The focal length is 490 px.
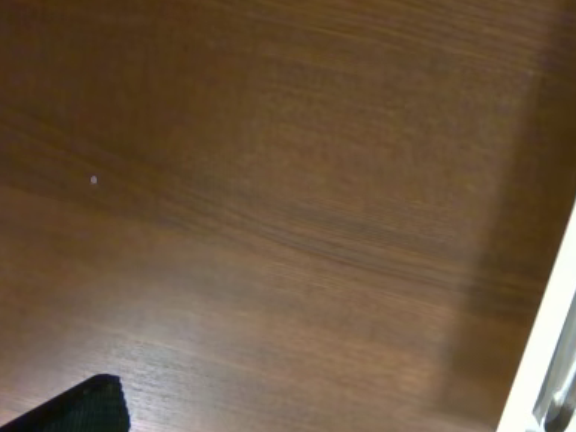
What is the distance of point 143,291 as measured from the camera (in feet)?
1.34

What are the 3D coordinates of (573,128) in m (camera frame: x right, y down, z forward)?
(0.199, -0.061, 0.313)

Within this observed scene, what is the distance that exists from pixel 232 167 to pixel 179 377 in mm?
180

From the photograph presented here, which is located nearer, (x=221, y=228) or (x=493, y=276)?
(x=493, y=276)

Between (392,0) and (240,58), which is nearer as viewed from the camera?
(392,0)

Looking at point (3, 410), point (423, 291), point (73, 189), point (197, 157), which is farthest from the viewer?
point (3, 410)

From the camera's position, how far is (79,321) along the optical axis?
0.43m

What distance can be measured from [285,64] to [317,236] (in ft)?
0.42

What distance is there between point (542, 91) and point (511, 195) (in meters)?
0.07

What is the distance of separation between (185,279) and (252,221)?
7.4 centimetres

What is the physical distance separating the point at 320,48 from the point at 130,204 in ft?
0.63

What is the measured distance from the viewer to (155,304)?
1.340 ft

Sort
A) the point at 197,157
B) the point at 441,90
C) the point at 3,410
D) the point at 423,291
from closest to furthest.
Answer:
the point at 441,90
the point at 423,291
the point at 197,157
the point at 3,410

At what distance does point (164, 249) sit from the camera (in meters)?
0.40

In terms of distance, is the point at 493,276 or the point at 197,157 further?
the point at 197,157

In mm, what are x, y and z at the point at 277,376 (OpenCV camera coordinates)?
(-7, 129, 392)

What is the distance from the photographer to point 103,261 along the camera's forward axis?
1.359 feet

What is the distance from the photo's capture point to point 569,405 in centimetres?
33.6

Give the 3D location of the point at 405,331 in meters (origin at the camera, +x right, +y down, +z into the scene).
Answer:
(0.090, 0.089, 0.361)

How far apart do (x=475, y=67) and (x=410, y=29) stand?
53 mm

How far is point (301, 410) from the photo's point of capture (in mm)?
391

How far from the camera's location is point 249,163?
0.37 metres

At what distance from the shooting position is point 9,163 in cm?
42.2
